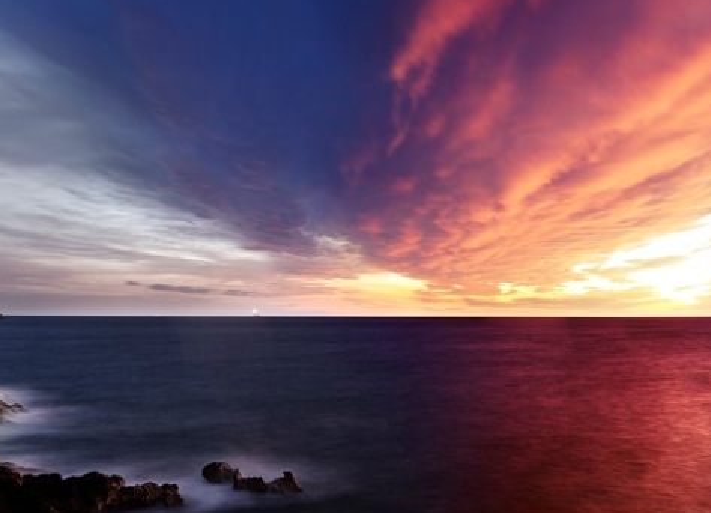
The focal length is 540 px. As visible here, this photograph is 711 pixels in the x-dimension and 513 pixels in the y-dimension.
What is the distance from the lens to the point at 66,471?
18.2m

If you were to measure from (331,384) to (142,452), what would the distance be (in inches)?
897

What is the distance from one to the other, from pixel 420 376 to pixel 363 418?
814 inches

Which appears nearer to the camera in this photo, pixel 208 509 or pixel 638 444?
pixel 208 509

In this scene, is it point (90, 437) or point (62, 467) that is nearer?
point (62, 467)

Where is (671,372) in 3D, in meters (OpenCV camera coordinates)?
(29.05, 11.34, 54.93)

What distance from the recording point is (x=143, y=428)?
83.4ft

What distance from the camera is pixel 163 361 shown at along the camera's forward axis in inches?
2296

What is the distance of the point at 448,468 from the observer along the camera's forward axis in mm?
21051

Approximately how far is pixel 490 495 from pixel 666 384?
34660 millimetres

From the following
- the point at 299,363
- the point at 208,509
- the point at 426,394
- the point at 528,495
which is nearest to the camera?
the point at 208,509

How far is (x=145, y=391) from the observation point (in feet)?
119

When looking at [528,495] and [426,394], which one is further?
[426,394]

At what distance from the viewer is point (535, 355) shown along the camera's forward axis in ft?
238

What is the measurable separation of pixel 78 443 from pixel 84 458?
8.75 ft

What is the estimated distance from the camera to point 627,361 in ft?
210

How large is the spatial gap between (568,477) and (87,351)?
69.9m

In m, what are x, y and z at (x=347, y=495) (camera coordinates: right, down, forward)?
(-0.41, 7.98, 17.56)

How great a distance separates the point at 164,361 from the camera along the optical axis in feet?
191

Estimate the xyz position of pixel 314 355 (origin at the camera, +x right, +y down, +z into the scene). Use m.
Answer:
(-5.84, 13.21, 68.54)

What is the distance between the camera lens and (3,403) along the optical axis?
27.1 metres

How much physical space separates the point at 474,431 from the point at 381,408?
688 centimetres

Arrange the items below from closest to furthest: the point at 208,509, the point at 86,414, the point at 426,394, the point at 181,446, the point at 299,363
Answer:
1. the point at 208,509
2. the point at 181,446
3. the point at 86,414
4. the point at 426,394
5. the point at 299,363
